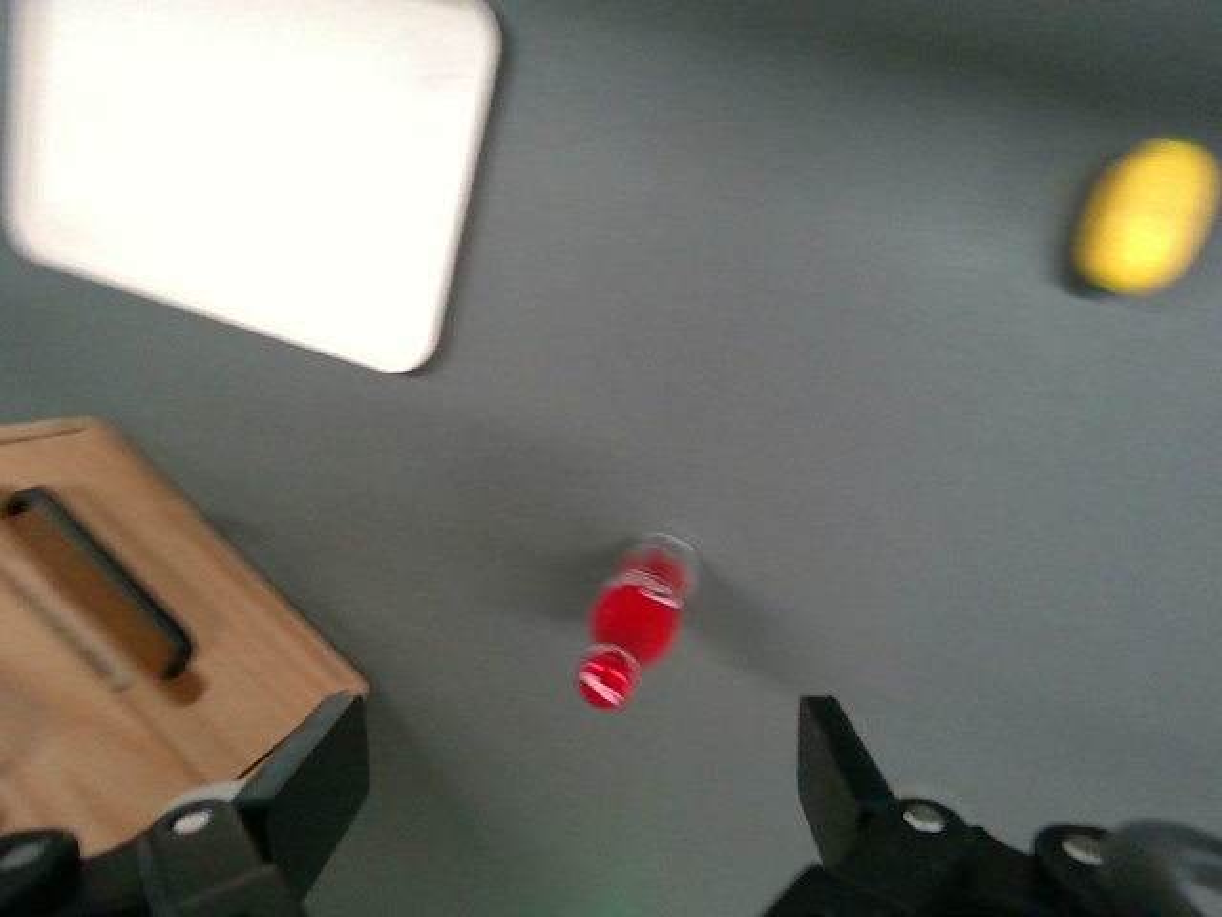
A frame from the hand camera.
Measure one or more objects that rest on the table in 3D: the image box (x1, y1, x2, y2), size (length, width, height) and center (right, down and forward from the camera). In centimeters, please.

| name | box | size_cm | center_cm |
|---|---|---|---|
| red bottle | [579, 533, 697, 709] | [5.0, 3.8, 19.1] | [2.2, 9.1, 47.3] |

